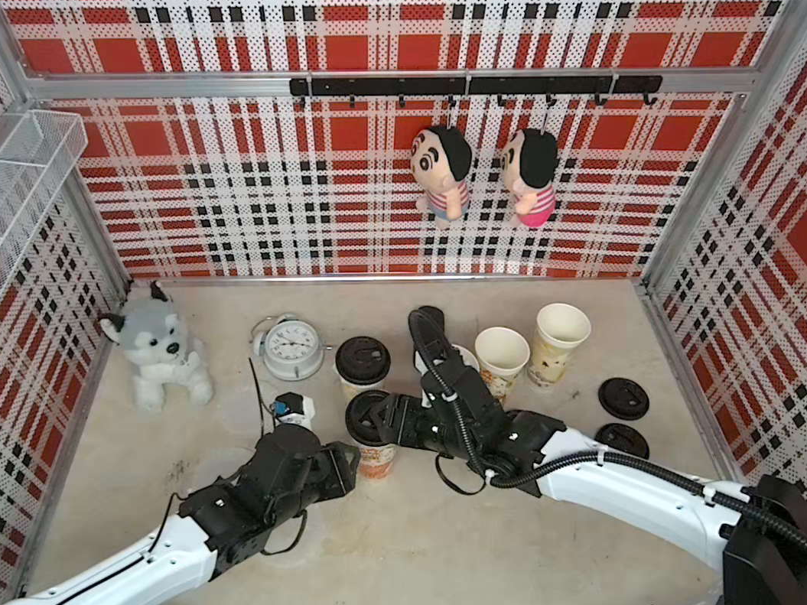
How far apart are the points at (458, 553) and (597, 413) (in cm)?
37.8
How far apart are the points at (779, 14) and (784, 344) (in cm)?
50.7
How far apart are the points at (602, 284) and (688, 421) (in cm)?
35.7
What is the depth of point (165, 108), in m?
0.964
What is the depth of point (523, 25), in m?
0.864
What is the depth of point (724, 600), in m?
0.453
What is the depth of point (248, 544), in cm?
58.3
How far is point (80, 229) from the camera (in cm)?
111.3
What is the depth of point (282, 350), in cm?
106.7
